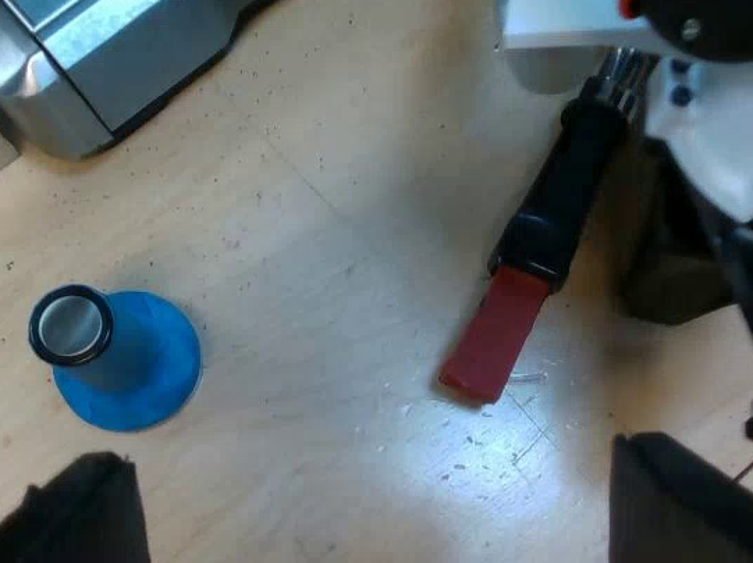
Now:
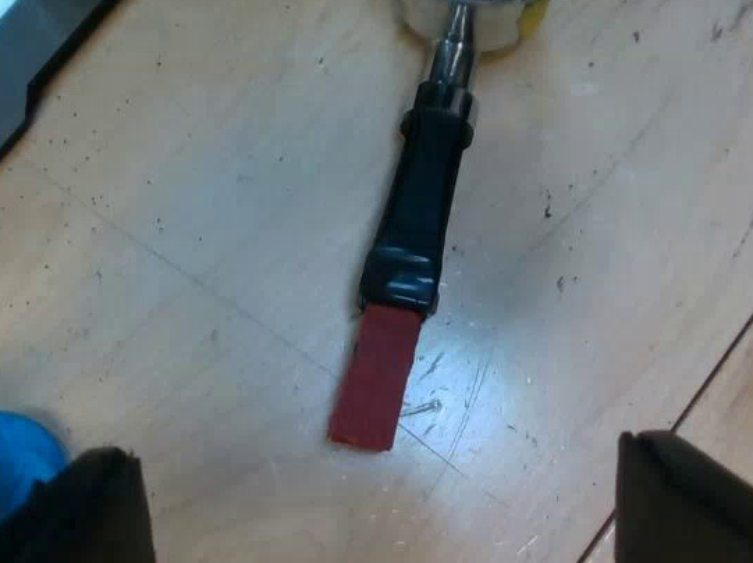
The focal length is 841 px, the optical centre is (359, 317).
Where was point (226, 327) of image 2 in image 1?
[362, 265]
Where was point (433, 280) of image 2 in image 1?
[568, 254]
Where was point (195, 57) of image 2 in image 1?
[384, 22]
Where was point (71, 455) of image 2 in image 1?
[203, 348]
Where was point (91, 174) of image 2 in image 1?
[270, 107]
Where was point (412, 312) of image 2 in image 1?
[541, 280]
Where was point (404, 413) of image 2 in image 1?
[512, 376]
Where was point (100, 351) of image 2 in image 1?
[247, 263]
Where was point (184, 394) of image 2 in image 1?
[313, 317]
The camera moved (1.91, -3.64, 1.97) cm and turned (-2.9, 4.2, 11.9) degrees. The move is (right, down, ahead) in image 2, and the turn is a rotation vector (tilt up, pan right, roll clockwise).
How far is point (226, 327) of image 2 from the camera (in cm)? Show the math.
Same point in image 1: (362, 265)
Lens distortion: small
Corrected for the turn = (362, 265) rotated by (2.9, -4.2, -11.9) degrees = (285, 229)
Disparity in y = 229 − 327 = -98 px
Pixels from centre = 229 − 317 = -88 px
Depth = (focal length × move down − pixels from centre × move ahead) ÷ disparity = (841 × (-3.64) − (-88) × 1.97) ÷ (-98) = (-3061.24 − (-173.36)) ÷ (-98) = -2887.88 ÷ (-98) = 29.5 cm
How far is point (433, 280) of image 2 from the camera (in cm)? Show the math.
Same point in image 1: (568, 254)
Lens distortion: small
Corrected for the turn = (568, 254) rotated by (2.9, -4.2, -11.9) degrees = (484, 177)
Disparity in y = 177 − 280 = -103 px
Pixels from centre = 177 − 317 = -140 px
Depth = (focal length × move down − pixels from centre × move ahead) ÷ disparity = (841 × (-3.64) − (-140) × 1.97) ÷ (-103) = (-3061.24 − (-275.8)) ÷ (-103) = -2785.44 ÷ (-103) = 27.0 cm
